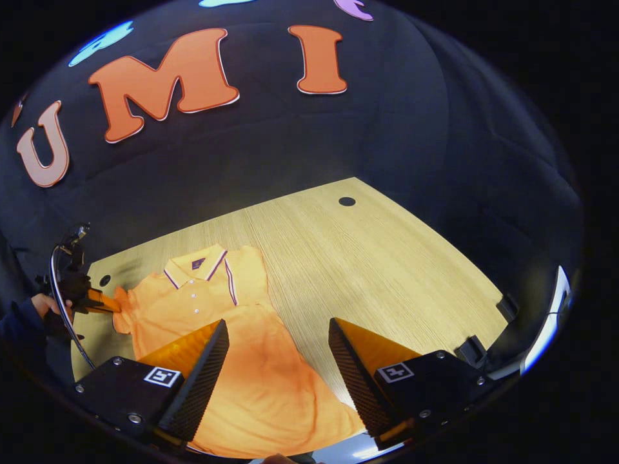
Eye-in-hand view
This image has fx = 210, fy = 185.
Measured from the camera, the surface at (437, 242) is 45 centimetres away.
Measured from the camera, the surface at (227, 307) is 34 centimetres away.
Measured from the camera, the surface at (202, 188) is 51 centimetres away.
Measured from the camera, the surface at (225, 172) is 51 centimetres away.
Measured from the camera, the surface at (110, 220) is 40 centimetres away.
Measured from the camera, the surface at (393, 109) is 55 centimetres away.
